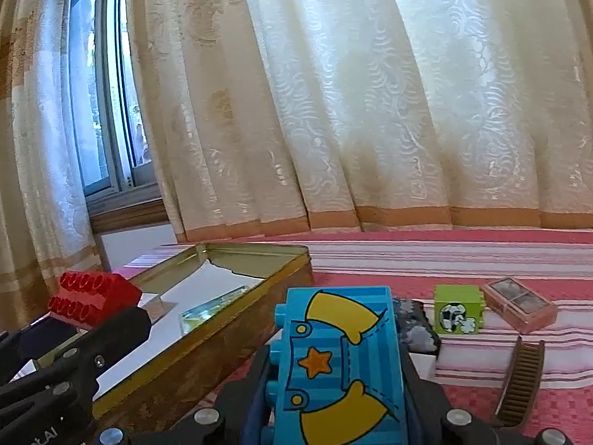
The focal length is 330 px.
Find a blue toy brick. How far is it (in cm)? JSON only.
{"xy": [339, 404], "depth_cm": 8.8}
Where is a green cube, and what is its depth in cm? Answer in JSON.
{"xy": [458, 304], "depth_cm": 24.7}
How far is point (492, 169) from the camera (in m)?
0.44
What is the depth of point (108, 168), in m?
0.83
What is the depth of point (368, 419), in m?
0.08
